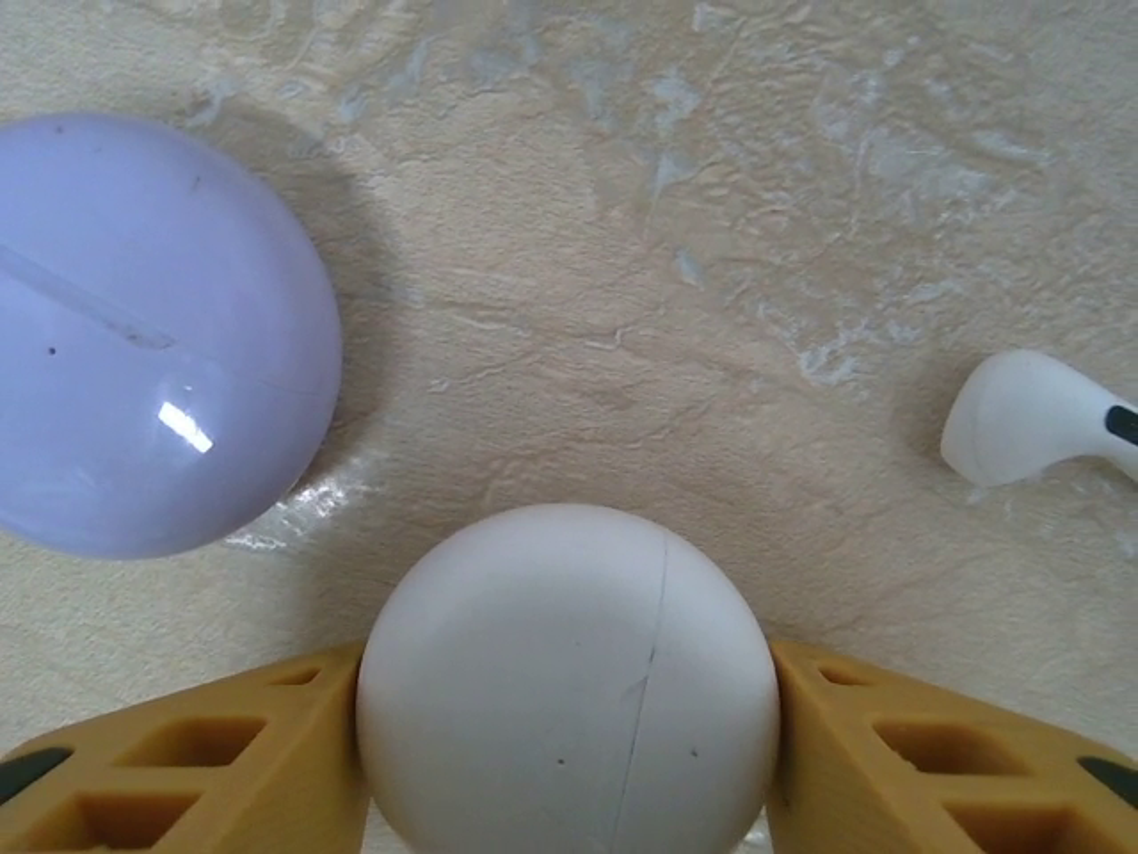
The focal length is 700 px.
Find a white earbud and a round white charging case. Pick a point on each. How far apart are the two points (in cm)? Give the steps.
White earbud: at (1028, 413), depth ≈ 7.5 cm
Round white charging case: at (571, 689), depth ≈ 7.3 cm
Difference across the image ≈ 5.7 cm
Depth difference = 7.5 − 7.3 = 0.2 cm
Distance = √(difference across the image² + depth difference²) = √(5.7² + 0.2²) = 5.7 cm
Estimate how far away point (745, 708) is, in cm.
7.6
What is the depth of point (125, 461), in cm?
7.3
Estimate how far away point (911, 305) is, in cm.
8.6
